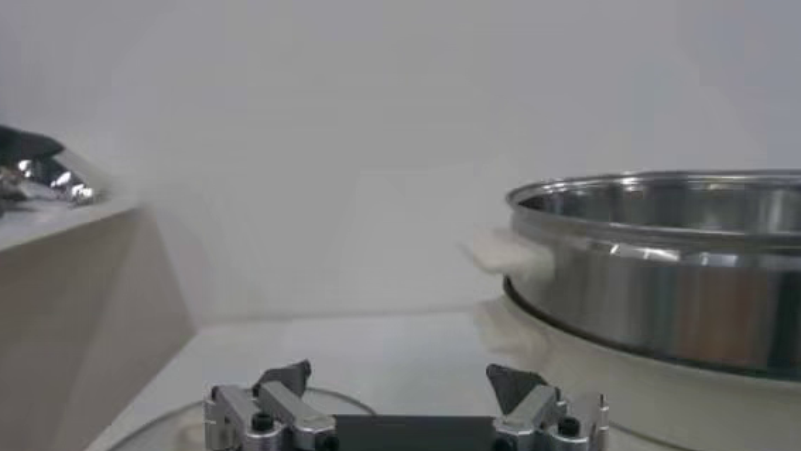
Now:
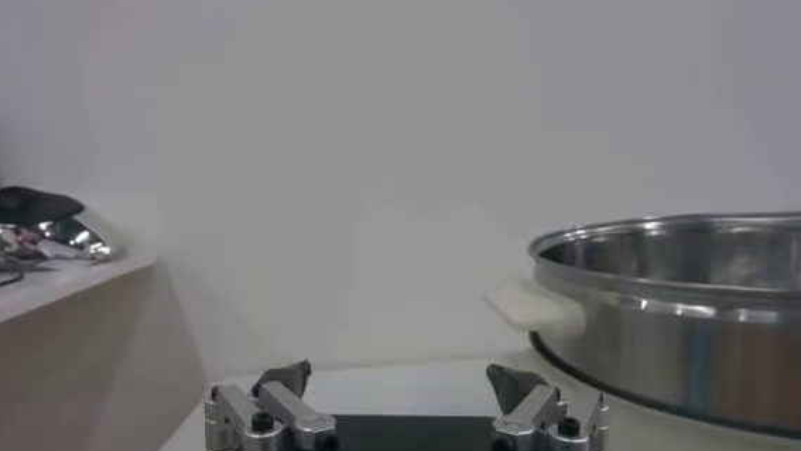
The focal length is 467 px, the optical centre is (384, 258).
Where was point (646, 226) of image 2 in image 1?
[624, 182]
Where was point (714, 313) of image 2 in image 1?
[678, 257]
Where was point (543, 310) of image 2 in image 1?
[514, 256]
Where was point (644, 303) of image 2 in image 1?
[614, 248]
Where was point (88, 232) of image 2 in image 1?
[69, 174]
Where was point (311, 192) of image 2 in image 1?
[297, 139]
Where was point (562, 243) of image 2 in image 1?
[541, 196]
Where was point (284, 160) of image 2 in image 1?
[270, 105]
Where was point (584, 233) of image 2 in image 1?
[563, 187]
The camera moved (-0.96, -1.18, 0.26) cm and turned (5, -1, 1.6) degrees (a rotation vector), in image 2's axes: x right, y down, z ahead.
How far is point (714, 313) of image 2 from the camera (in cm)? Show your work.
Same point in image 1: (678, 257)
Lens distortion: small
With the camera's turn undone = (678, 257) rotated by (-5, 1, -1.6) degrees = (691, 290)
Parallax in x = 691 − 714 = -23 px
Pixels from centre = 691 − 384 = 307 px
Depth = (focal length × move right − pixels from centre × move ahead) ÷ parallax = (467 × (-0.96) − 307 × 0.26) ÷ (-23) = (-448.32 − 79.82) ÷ (-23) = -528.14 ÷ (-23) = 23.0 cm
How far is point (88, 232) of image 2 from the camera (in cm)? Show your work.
Same point in image 1: (69, 174)
Lens distortion: small
With the camera's turn undone = (69, 174) rotated by (-5, 1, -1.6) degrees = (82, 225)
Parallax in y = 225 − 232 = -7 px, too small to triangulate
Depth ≈ 61.3 cm
